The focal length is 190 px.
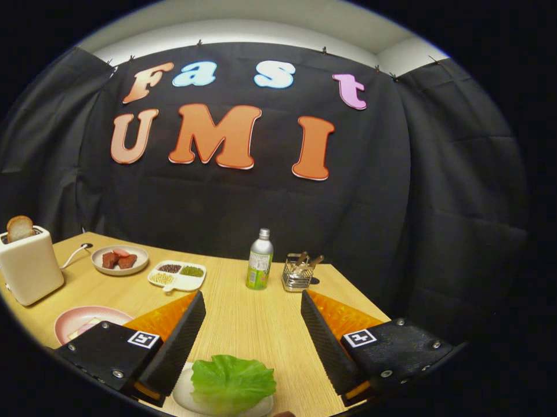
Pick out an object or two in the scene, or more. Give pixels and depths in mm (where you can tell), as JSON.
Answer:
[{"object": "pink plate", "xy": [78, 321]}, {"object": "white tray", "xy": [180, 397]}, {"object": "leafy greens", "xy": [232, 383]}, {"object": "wooden table", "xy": [238, 325], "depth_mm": 312}, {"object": "bread slice", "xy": [20, 228]}]

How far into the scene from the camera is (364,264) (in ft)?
2.789

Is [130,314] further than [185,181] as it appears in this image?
No

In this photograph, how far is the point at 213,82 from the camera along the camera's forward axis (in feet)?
2.282

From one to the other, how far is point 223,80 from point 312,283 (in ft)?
3.490

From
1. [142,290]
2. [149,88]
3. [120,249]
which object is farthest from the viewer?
[149,88]

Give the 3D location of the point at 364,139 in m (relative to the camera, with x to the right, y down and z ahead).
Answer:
(0.421, -0.376, 0.795)

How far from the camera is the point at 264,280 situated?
481 mm

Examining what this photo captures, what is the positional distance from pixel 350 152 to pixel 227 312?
836 millimetres

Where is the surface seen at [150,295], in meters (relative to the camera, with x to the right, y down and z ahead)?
(-0.303, 0.243, 0.337)

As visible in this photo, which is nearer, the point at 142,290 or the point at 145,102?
the point at 142,290

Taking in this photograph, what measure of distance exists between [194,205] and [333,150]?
0.669m

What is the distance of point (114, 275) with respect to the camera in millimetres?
358

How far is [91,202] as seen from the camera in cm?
71.1

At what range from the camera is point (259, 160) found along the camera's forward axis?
0.766m

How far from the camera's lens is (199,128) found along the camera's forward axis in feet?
2.362

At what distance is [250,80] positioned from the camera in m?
0.710

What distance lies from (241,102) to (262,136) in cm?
21.9
